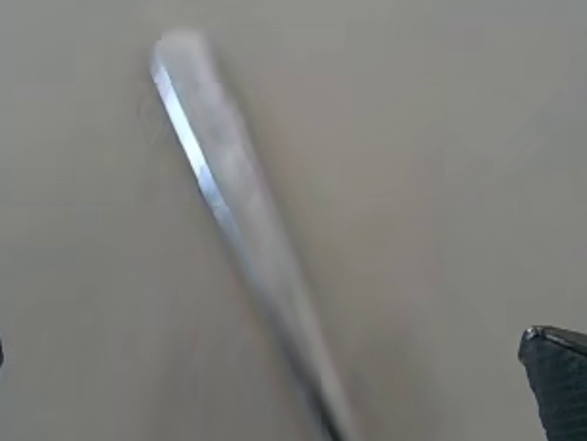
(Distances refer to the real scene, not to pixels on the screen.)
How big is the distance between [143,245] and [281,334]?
0.030 meters

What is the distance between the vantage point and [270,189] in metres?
0.145

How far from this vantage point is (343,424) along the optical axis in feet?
0.373

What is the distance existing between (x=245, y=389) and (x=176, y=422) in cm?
1.3

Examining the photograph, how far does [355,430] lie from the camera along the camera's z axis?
0.113m

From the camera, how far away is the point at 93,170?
0.144 meters

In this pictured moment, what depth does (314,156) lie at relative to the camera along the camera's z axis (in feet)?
0.492

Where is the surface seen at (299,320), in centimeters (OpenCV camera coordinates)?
(0.1, 1.7, 12.7)

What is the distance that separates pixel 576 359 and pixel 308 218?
6.0 cm

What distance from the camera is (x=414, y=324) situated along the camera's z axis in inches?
4.98

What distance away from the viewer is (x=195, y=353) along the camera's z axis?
4.78 inches

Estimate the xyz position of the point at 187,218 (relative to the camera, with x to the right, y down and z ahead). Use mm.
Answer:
(-19, 0, 140)

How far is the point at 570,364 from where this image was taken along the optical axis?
94 millimetres

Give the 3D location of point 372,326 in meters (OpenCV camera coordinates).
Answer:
(0.013, 0.018, 0.127)

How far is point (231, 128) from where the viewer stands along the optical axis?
0.503ft
